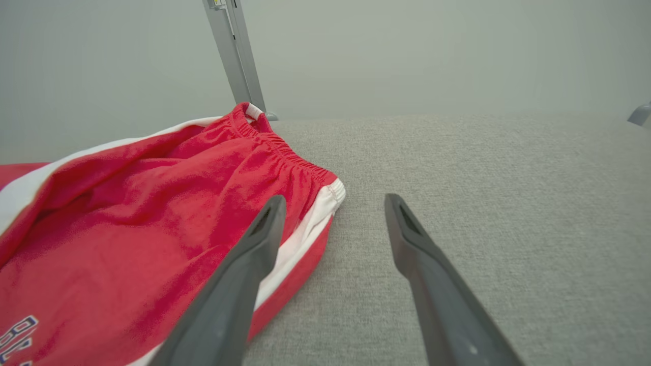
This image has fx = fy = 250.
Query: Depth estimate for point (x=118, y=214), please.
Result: Close to 18.5 cm.
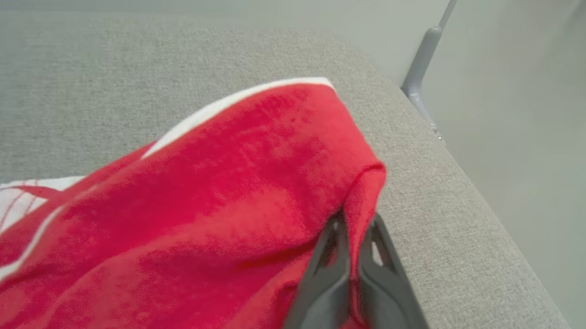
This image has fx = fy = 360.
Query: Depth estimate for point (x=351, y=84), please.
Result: Close to 31.9 cm.
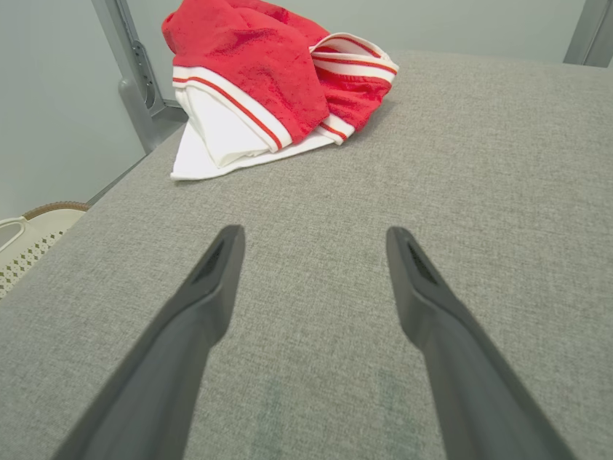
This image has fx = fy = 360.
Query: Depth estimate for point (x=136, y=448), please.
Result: Close to 5.6 cm.
